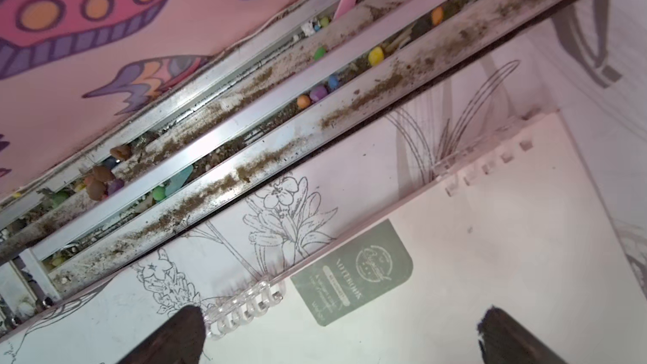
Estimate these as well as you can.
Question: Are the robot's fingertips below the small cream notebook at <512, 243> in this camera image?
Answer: Yes

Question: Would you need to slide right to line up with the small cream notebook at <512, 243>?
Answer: Yes

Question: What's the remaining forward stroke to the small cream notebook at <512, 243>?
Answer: 4.7cm

